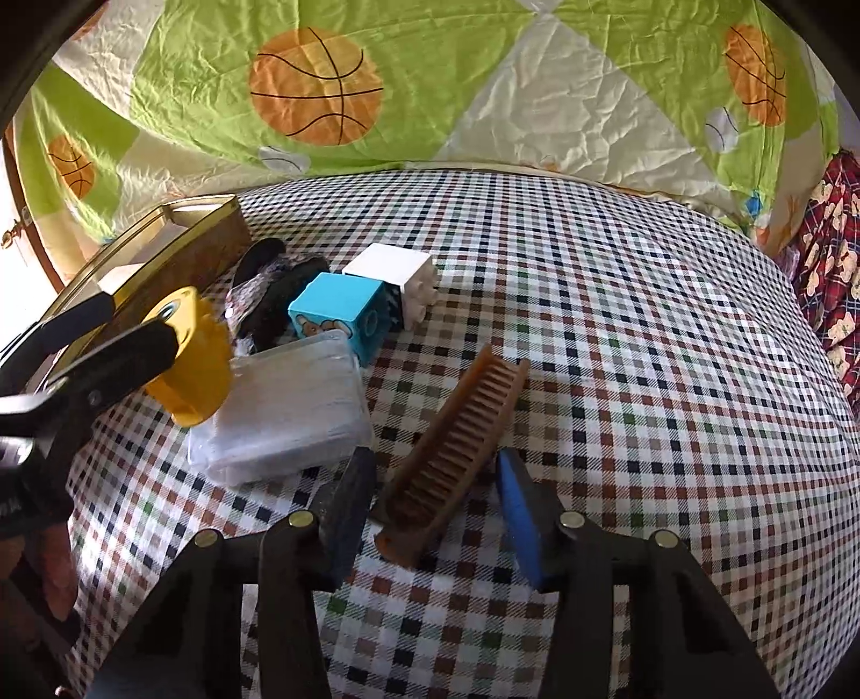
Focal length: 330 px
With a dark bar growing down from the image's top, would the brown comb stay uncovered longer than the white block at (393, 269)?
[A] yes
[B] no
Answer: A
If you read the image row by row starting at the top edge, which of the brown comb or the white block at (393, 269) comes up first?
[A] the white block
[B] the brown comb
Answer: A
